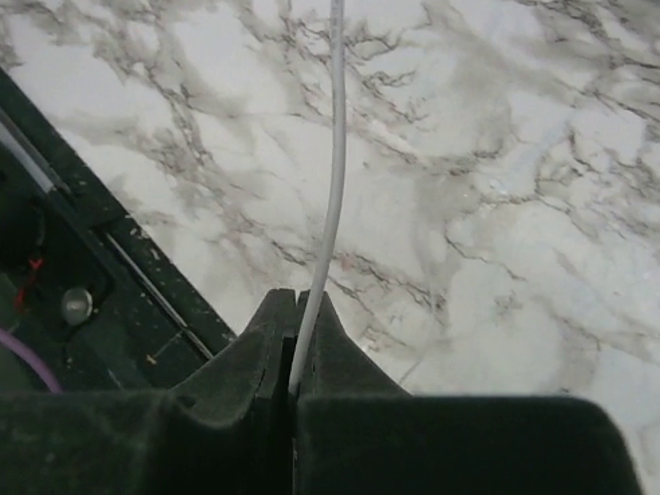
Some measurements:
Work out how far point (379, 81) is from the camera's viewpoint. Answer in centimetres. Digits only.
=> 36.1
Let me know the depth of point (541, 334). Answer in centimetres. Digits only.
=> 31.3
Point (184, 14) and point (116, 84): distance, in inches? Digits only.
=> 3.2
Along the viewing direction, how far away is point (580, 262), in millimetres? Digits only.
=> 310
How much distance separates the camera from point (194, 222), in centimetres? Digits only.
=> 39.5
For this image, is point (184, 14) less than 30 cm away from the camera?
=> Nope.
